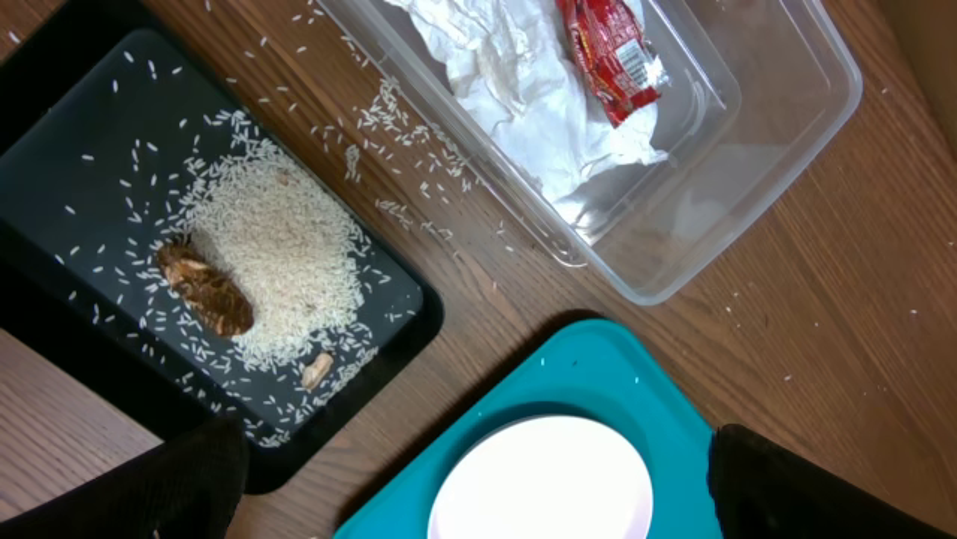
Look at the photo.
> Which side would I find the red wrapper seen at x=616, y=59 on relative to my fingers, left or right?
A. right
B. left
A.
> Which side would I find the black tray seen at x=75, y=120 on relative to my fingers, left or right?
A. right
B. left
B.
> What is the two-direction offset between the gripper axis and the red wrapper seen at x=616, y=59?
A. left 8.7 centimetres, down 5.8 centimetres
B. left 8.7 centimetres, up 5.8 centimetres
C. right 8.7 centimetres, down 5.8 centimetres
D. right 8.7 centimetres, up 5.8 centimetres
D.
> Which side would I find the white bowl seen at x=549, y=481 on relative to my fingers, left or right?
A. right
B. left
A.
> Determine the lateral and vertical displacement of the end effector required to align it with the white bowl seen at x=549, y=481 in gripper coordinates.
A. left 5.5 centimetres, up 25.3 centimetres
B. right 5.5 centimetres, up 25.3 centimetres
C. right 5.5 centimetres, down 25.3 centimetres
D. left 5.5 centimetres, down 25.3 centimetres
C.
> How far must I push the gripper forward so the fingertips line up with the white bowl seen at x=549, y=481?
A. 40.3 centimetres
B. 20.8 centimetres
B.
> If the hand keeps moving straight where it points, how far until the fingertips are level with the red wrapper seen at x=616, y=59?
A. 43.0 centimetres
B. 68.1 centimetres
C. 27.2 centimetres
C.
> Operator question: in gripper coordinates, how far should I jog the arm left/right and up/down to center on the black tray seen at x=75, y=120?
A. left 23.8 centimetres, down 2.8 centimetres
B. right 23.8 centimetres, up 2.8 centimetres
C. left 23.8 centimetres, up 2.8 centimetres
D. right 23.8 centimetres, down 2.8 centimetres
C.
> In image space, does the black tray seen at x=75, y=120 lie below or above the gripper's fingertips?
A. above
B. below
A.
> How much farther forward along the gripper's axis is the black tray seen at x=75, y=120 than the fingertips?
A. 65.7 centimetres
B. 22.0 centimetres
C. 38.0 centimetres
B.
